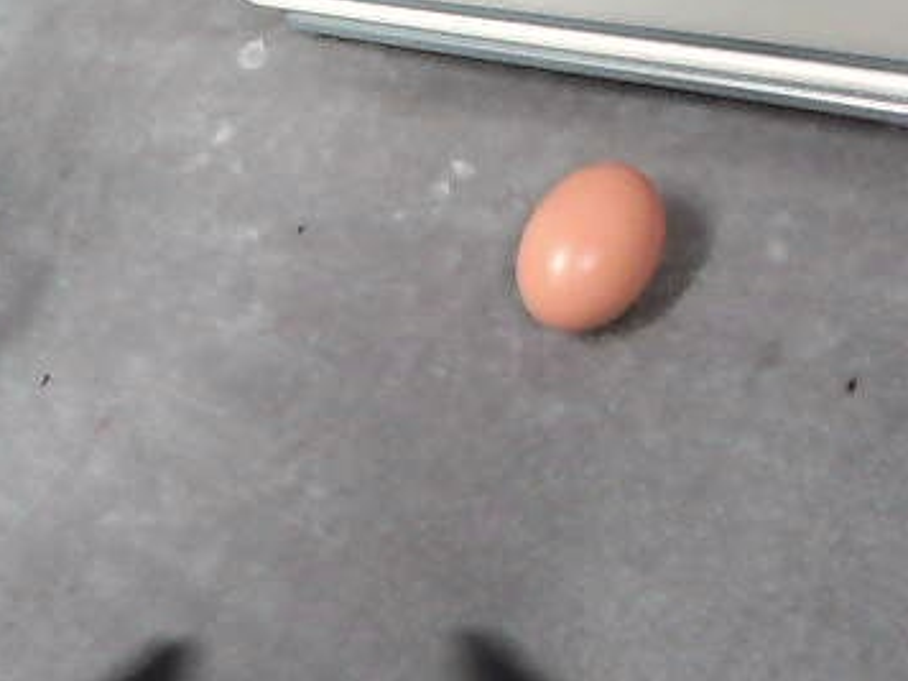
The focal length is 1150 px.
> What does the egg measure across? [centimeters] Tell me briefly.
About 4.4 cm.
